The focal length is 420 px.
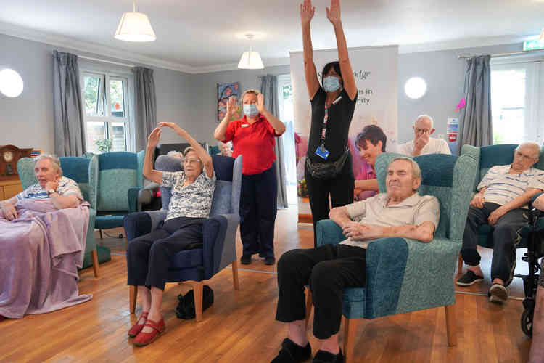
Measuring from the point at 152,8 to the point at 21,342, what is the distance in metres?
3.25

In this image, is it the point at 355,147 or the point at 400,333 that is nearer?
the point at 400,333

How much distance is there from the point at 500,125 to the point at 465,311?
4.63m

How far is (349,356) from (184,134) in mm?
1674

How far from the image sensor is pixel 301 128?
4.73m

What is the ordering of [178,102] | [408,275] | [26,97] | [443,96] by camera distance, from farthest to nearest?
[178,102] > [443,96] > [26,97] > [408,275]

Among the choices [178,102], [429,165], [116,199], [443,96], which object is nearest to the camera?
[429,165]

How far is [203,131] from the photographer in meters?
8.20

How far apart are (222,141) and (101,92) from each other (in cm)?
374

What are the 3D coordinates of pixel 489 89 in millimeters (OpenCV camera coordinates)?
(3086, -1299, 5996)

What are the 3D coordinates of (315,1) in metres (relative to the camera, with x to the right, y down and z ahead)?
(0.42, -1.76, 4.13)

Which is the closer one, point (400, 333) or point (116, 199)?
point (400, 333)

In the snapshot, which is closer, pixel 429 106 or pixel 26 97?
pixel 26 97

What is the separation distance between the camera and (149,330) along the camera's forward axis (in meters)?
2.25

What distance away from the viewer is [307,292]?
7.37ft

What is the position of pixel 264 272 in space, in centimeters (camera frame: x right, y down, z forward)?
(-6, 73, 340)

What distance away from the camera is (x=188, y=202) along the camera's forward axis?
110 inches

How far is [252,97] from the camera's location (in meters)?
3.35

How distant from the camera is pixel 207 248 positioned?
2521 millimetres

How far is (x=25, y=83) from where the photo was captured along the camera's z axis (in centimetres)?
511

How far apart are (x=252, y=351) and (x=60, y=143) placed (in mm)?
4391

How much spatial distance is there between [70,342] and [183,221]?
91cm

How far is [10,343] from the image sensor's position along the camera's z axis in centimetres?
226
